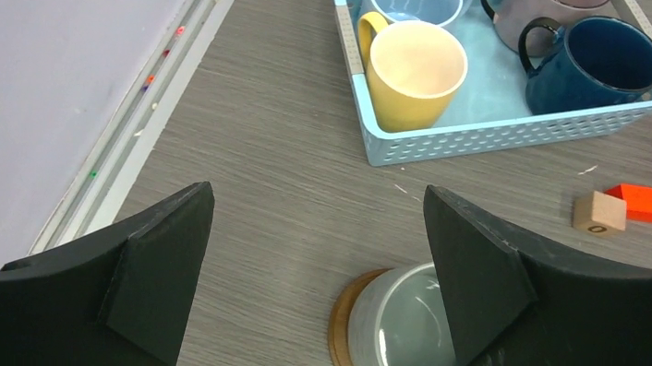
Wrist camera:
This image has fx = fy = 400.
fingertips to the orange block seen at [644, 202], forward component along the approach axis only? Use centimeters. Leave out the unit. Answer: 11.1
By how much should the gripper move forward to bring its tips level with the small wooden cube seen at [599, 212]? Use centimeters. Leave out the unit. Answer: 9.9
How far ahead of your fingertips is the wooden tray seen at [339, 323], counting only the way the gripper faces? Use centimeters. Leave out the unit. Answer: 1.5
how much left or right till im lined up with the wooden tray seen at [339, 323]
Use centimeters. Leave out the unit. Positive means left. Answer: -1.5
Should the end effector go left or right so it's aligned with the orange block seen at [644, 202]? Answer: right
